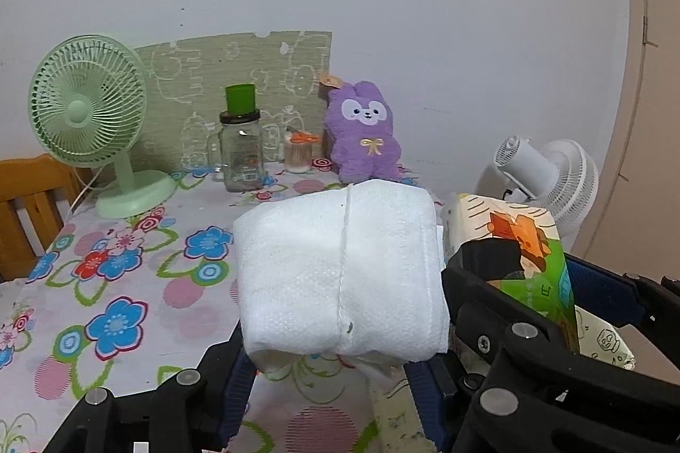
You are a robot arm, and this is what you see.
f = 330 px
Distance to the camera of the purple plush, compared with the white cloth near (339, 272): farther.
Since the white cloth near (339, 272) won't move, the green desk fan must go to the right in the image to meet it.
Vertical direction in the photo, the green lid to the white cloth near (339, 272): down.
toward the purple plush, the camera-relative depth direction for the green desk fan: farther
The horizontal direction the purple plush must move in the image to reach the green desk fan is left.
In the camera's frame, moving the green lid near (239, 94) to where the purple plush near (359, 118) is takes 205 mm to the right, 13 mm down and 94 mm forward.
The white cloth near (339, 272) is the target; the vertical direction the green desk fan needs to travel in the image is down.
